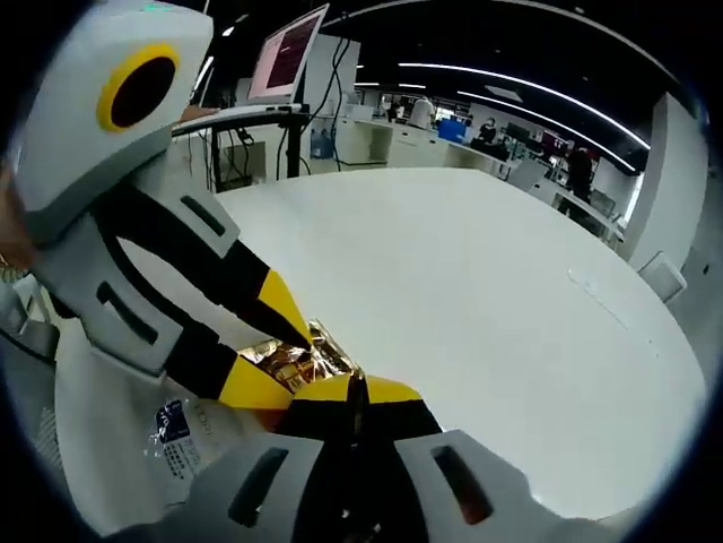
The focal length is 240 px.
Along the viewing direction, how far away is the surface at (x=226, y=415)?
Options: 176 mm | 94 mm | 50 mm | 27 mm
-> 94 mm
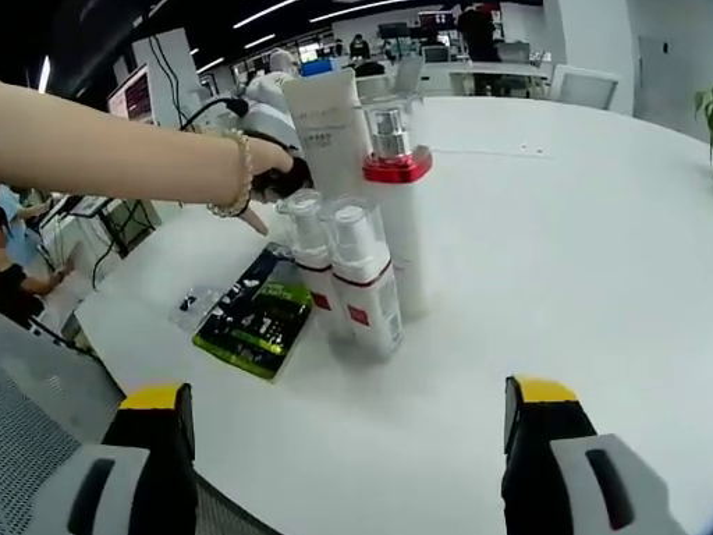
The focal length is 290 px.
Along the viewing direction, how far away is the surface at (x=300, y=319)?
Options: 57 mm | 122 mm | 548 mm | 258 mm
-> 258 mm
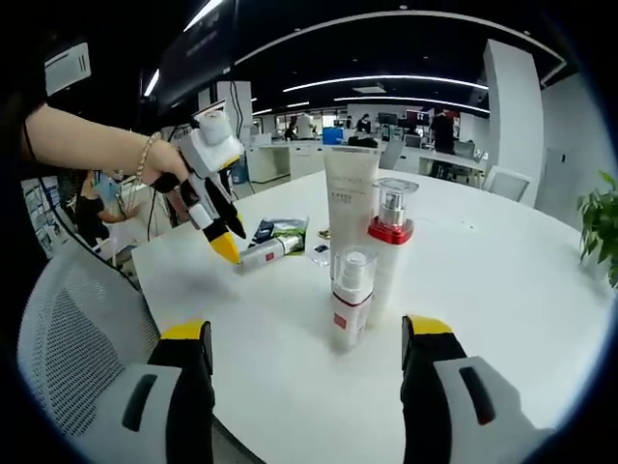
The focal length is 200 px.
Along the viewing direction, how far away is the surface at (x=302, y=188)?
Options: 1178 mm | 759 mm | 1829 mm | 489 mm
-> 759 mm
